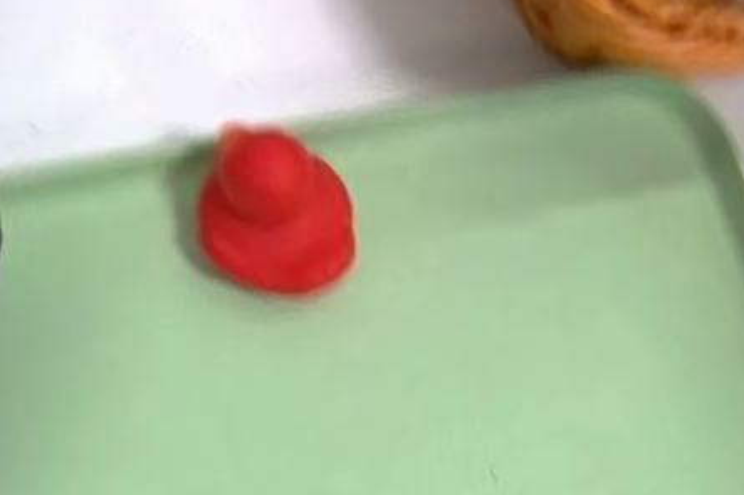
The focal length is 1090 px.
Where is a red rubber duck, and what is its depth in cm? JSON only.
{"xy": [279, 244], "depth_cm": 31.7}
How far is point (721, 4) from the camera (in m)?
0.379
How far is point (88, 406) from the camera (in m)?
0.312
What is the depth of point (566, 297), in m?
0.349
